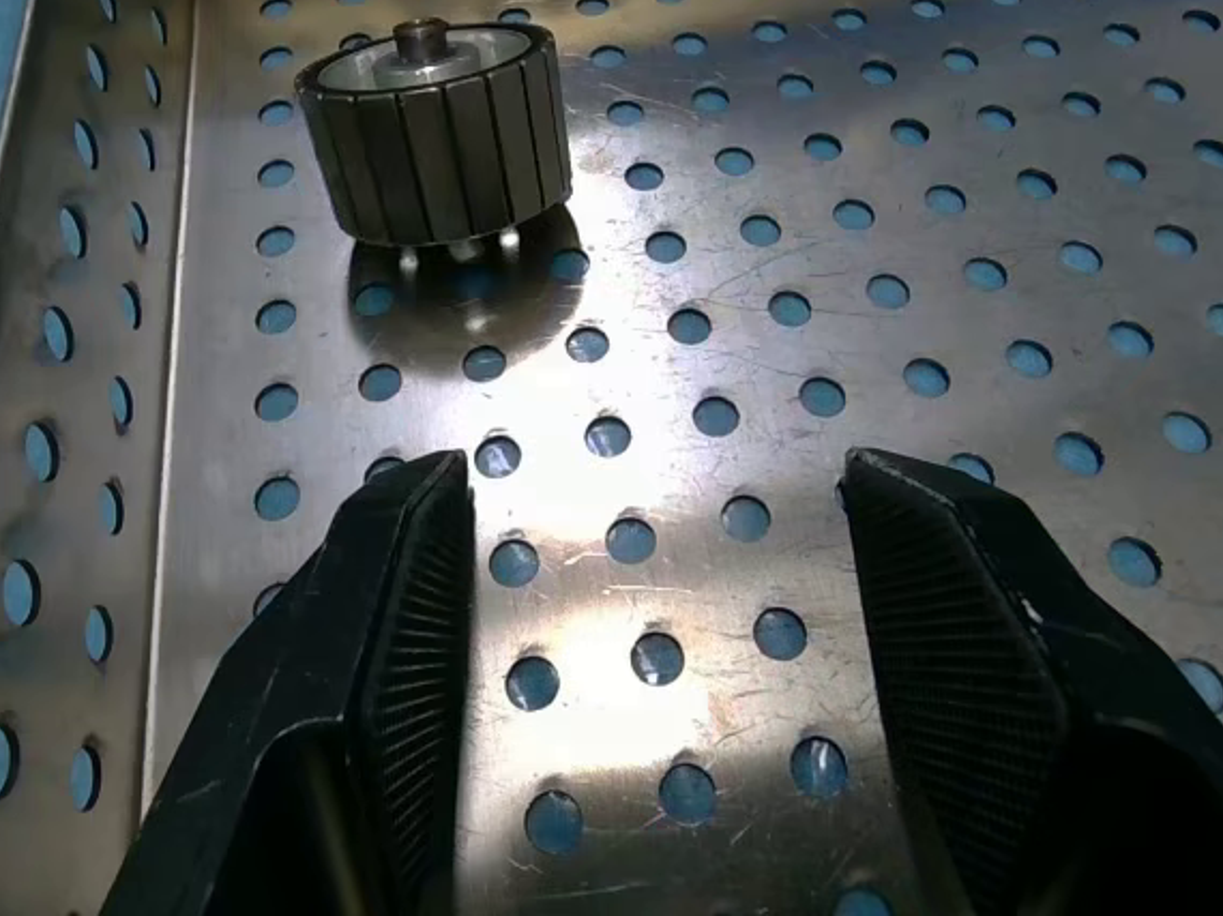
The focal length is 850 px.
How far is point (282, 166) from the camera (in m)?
0.15
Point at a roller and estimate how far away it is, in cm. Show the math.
Pixel: (438, 129)
Edges: (314, 149), (563, 114)
Apparent size = sqrt((563 - 314)^2 + (149 - 114)^2) = 251 px
True size: about 3.7 cm
Depth = focal length * true size / apparent size = 850 * 3.7 / 251 = 12.5 cm
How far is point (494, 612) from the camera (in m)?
0.10
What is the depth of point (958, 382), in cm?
11.9
